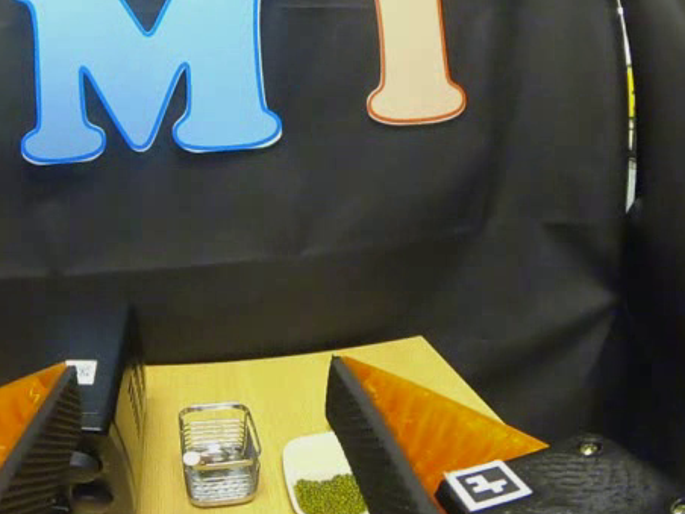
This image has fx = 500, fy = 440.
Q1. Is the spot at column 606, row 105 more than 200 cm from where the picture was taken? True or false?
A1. False

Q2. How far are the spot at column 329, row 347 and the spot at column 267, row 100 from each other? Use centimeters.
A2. Approximately 42.0 cm.

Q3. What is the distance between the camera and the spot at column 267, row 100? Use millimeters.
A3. 576 mm.

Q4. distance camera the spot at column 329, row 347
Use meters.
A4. It's roughly 0.737 m from the lens.

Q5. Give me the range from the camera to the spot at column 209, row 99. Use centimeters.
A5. I'd estimate 55.0 cm.

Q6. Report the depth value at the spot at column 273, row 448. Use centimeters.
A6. Roughly 51.7 cm from the viewpoint.

